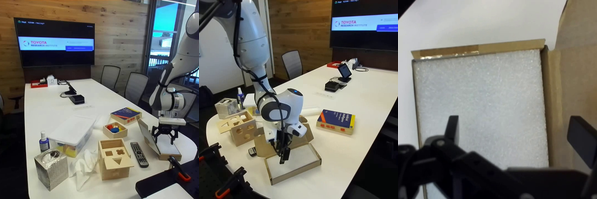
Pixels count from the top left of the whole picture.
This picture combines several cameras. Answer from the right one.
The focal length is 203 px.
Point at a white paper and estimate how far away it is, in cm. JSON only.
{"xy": [481, 82], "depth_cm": 19.3}
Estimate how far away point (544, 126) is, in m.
0.194
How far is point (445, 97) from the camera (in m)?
0.195
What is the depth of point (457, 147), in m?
0.112
